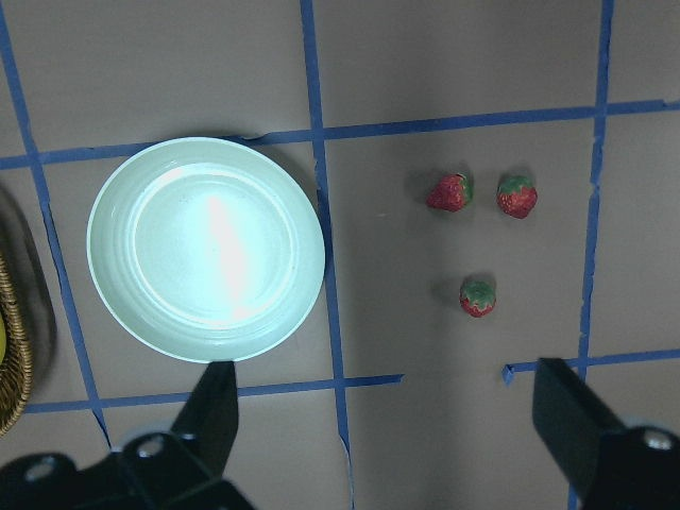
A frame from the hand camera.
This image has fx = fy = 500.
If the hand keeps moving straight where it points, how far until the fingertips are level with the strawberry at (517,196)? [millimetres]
Roughly 263 millimetres.

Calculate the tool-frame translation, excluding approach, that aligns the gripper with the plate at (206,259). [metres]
It's 0.142 metres left and 0.024 metres down.

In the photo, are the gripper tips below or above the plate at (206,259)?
The gripper tips appear below the plate at (206,259) in the photo.

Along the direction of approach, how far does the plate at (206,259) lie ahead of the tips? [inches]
Roughly 10.8 inches ahead of the tips.

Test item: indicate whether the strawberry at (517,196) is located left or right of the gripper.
For the strawberry at (517,196), it's right.

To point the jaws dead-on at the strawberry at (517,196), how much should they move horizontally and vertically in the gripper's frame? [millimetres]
You'd move 121 millimetres right and 33 millimetres up.

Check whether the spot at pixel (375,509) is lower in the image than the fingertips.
Yes.

